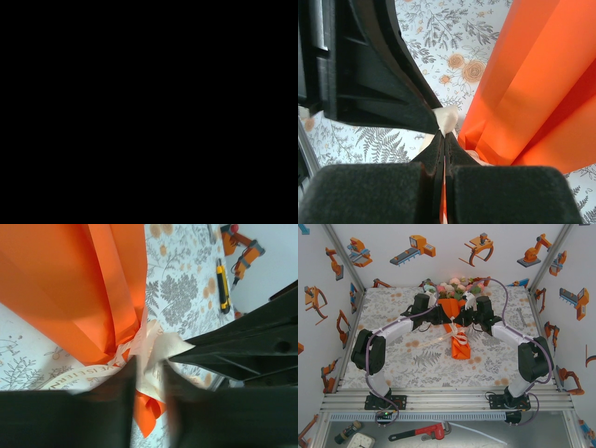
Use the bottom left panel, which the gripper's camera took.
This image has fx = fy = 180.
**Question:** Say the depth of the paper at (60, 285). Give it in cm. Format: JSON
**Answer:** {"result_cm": 15.7}

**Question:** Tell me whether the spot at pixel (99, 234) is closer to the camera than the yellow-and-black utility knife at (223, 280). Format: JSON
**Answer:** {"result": true}

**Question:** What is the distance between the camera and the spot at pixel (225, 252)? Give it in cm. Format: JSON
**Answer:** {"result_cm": 62.3}

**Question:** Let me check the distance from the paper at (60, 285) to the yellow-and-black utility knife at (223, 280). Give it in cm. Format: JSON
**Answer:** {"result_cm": 49.5}

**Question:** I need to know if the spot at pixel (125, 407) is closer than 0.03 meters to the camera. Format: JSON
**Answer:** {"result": false}

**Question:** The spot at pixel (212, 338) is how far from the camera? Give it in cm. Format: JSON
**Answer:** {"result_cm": 13.9}

